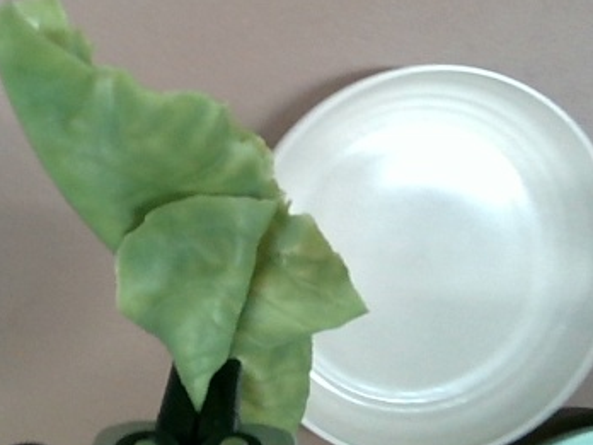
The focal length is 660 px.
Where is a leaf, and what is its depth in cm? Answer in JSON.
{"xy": [149, 161], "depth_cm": 12.6}
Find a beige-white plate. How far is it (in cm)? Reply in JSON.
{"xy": [464, 265], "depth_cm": 34.1}
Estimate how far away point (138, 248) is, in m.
0.127
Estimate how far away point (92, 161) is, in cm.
12.4
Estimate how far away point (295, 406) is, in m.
0.155
